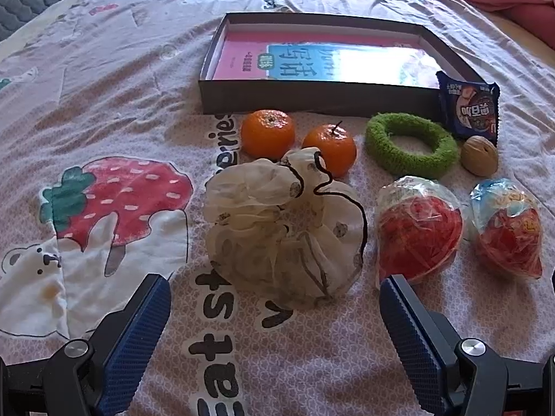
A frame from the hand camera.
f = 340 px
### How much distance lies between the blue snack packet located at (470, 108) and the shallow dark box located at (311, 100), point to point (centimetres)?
14.8cm

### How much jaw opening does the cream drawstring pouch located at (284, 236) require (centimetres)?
It measures about 8.7cm.

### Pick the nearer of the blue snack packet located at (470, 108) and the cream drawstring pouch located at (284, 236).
Going with the cream drawstring pouch.

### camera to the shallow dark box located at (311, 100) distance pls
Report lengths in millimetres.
Depth: 293mm.

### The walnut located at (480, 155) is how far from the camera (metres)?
0.235m from the camera.

